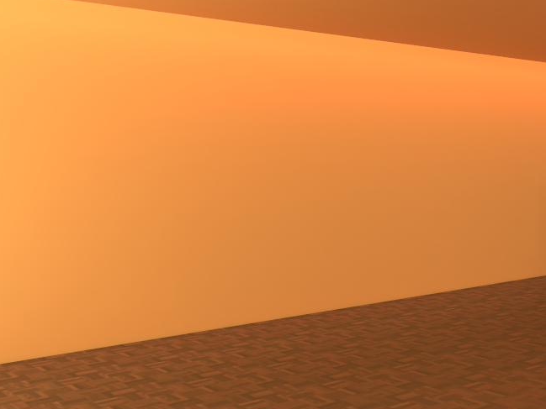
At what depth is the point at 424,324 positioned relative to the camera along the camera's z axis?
4360mm

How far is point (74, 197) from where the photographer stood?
3939 millimetres

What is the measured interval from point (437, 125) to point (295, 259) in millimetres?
1594

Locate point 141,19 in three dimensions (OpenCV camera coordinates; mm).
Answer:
(-709, -1004, 4137)

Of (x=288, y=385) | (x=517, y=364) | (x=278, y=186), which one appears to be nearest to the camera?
(x=288, y=385)

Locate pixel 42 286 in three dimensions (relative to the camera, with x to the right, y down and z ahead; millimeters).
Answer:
(-1164, 419, 3849)

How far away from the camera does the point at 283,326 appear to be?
4.44 m

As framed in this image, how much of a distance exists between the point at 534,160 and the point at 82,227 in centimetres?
390

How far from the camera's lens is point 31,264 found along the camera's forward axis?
3818 mm

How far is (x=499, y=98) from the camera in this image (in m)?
5.88

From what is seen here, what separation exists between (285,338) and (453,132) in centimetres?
233

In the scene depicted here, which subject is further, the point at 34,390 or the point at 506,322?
the point at 506,322

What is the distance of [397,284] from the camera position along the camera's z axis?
17.3 ft

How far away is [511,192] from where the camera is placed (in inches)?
236

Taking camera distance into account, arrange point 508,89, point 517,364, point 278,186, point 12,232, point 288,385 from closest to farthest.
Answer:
point 288,385, point 517,364, point 12,232, point 278,186, point 508,89

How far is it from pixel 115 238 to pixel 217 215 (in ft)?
2.10

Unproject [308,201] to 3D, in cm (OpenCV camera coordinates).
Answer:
(23, -2, 480)

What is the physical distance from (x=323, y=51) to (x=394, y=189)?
43.4 inches

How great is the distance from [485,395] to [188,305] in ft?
6.40

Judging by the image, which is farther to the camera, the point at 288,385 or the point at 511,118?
the point at 511,118

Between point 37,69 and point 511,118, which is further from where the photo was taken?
point 511,118

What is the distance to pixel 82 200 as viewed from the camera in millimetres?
3965

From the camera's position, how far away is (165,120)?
423cm
